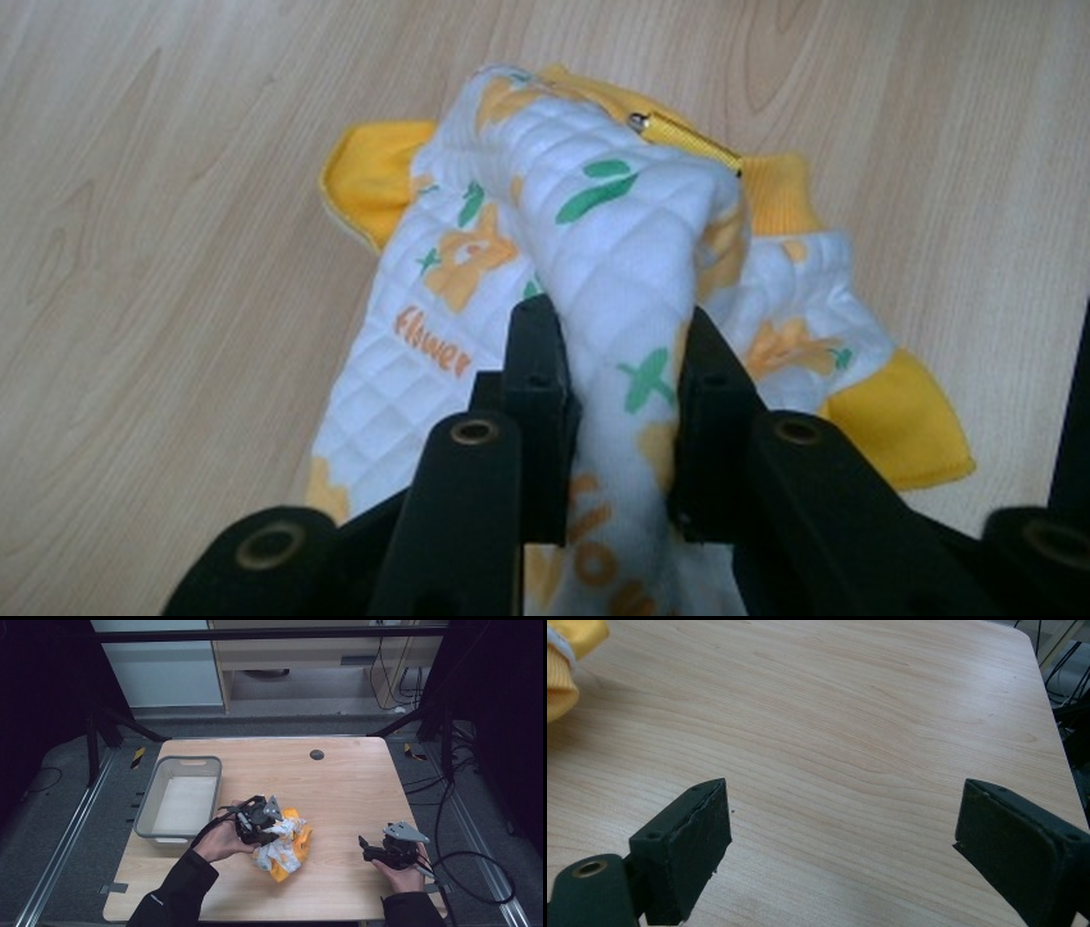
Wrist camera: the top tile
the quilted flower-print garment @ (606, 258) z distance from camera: 9.4 centimeters.
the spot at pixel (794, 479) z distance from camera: 6.2 centimeters.
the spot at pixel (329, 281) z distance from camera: 24.0 centimeters.
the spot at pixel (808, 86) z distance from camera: 23.4 centimeters.
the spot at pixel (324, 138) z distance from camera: 25.4 centimeters.
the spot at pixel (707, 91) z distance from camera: 23.8 centimeters.
